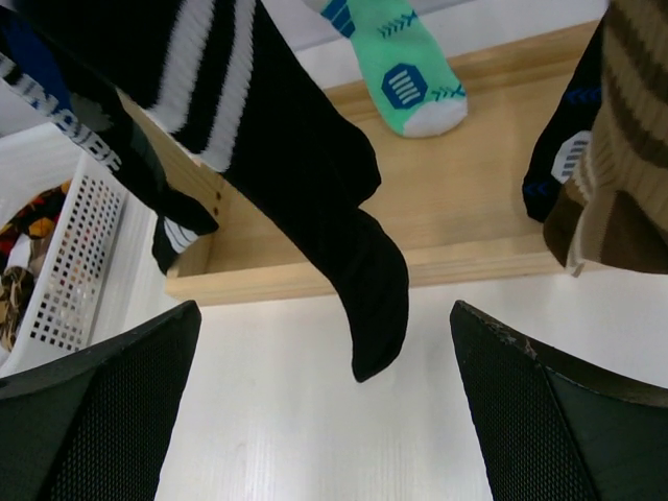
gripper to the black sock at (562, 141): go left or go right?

right

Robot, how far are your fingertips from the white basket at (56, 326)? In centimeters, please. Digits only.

42.1

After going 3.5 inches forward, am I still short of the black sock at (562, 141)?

yes

